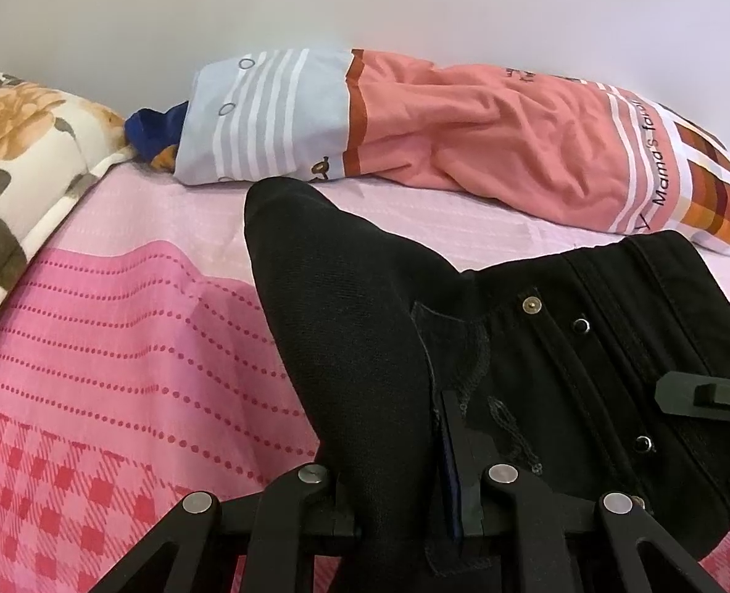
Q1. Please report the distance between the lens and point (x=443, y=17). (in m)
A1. about 0.340 m

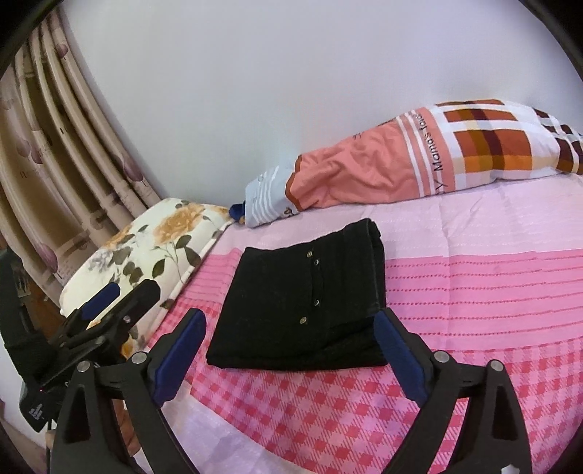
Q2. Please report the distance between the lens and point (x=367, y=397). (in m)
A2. about 0.184 m

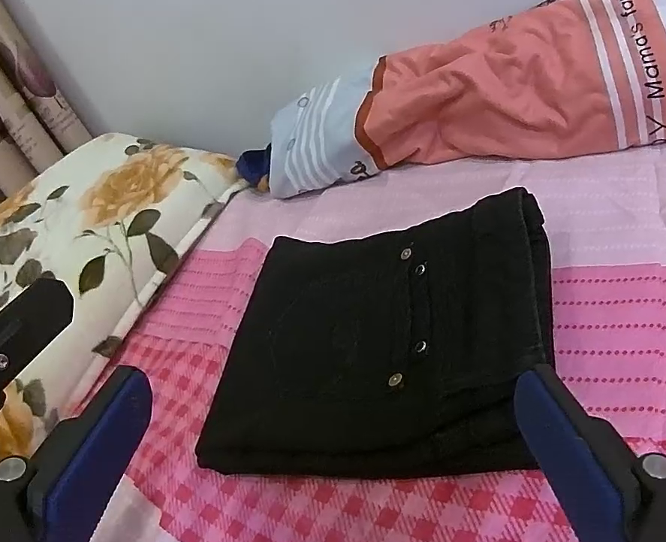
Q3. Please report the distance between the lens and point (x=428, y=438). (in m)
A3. about 0.247 m

